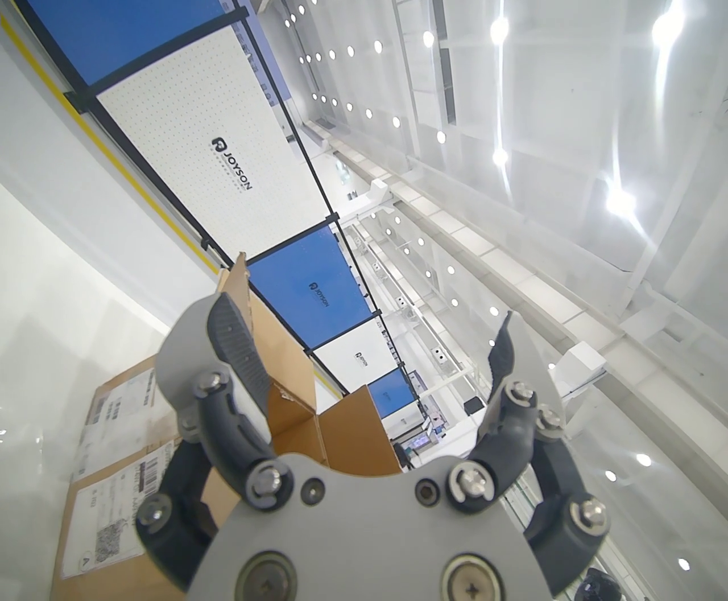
1. What's farther from the viewpoint: the box at pixel (296, 394) or point (478, 246)? Answer in a sentence.
Comparing how far the box at pixel (296, 394) and point (478, 246) are from the camera, the farther is point (478, 246).
2. What's the z-distance of point (393, 292) from the camera? No need to be exact. Answer in a sentence.
Looking through the camera, point (393, 292) is about 777 centimetres away.
3. Which sits closer to the camera, point (451, 142) or point (583, 158), in this frame? Answer in a sentence.
Of point (451, 142) and point (583, 158), nearest the camera position is point (583, 158).
4. what depth is point (319, 212) at
No need to be exact. Answer in a sentence.
The image puts point (319, 212) at a depth of 249 centimetres.
5. Could you estimate how far point (664, 361) is from the camera? No need to be exact. Answer in a sentence.
The depth of point (664, 361) is 366 centimetres.
